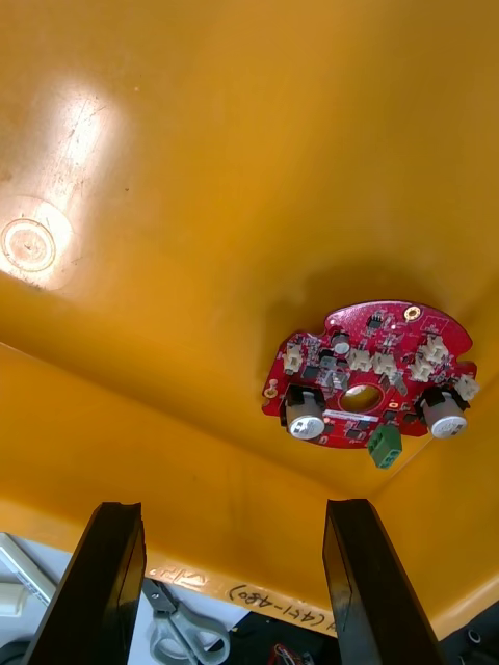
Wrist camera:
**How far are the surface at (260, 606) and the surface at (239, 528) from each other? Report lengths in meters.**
~0.029 meters

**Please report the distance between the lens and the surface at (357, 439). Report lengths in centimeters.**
20.6 centimeters, roughly.

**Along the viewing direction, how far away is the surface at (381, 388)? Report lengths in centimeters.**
Its depth is about 18.4 centimeters.

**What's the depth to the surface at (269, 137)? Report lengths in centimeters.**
Roughly 14.4 centimeters from the viewpoint.

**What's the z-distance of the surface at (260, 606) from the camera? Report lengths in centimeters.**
Approximately 16.1 centimeters.

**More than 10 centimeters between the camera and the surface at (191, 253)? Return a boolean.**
True

